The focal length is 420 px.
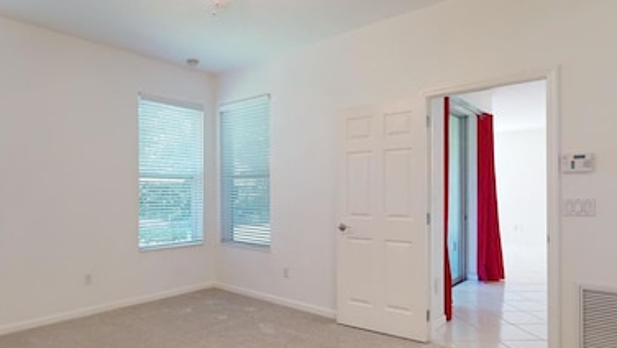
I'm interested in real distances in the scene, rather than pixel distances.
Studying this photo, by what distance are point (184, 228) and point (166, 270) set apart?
556 mm

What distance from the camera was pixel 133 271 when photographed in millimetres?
4449

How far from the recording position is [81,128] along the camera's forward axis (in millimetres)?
4060

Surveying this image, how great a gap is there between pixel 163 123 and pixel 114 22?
56.0 inches

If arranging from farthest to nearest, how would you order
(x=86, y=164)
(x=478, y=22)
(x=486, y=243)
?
1. (x=486, y=243)
2. (x=86, y=164)
3. (x=478, y=22)

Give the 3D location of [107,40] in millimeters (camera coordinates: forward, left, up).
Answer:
(4109, 2049, 1350)

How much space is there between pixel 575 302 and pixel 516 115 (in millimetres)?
5427

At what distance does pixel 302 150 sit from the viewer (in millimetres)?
4503

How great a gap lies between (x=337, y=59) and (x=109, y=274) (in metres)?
3.25

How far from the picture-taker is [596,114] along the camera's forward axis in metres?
2.95

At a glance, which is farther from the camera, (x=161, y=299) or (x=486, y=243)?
(x=486, y=243)

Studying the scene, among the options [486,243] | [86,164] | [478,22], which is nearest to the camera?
[478,22]

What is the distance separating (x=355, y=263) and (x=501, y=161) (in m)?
7.26

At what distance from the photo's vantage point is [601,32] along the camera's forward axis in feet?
9.68

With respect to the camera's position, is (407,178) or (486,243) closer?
(407,178)

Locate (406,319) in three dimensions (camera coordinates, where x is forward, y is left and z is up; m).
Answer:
(3.63, -0.81, -1.25)

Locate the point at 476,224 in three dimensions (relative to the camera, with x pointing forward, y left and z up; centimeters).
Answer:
(630, -238, -73)

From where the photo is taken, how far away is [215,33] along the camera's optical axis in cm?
403

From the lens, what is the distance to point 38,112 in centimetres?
374

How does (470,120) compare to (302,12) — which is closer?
(302,12)

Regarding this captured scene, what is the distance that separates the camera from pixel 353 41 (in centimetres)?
415

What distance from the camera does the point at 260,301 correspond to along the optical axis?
470cm

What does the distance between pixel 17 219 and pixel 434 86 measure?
3855mm
